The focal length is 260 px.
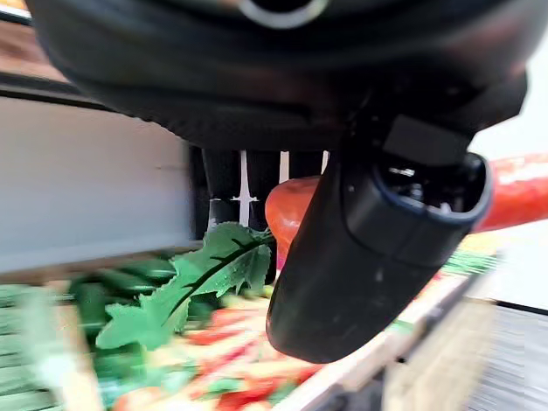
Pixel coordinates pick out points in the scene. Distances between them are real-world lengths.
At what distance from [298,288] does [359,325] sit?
20mm

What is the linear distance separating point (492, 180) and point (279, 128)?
52mm

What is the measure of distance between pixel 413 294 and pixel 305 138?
5.0 centimetres

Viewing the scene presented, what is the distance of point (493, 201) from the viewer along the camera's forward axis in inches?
3.67

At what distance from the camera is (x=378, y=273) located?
0.062 metres

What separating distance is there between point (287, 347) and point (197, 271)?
0.151 ft

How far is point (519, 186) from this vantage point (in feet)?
0.304

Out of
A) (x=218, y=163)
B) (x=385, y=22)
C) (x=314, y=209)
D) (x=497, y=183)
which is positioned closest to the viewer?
(x=385, y=22)

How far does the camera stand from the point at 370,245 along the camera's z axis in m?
0.059

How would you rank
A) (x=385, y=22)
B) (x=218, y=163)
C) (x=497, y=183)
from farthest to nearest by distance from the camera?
(x=218, y=163) > (x=497, y=183) > (x=385, y=22)

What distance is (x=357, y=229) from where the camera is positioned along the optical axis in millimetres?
58

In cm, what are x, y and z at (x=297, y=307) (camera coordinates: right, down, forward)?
(0.7, 3.1, 7.8)

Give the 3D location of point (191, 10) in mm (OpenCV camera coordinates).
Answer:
(-13, -31, 43)

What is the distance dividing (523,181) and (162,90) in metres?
0.121

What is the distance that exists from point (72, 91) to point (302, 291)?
1.452 ft

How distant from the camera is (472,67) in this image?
0.047m

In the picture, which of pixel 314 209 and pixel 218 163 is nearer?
pixel 314 209

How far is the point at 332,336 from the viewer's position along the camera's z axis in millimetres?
77

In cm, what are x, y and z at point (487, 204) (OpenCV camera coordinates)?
(5.0, 0.0, 6.0)

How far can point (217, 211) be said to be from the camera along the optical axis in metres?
0.131

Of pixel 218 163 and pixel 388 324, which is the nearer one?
pixel 388 324

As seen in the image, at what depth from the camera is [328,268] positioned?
2.62 inches
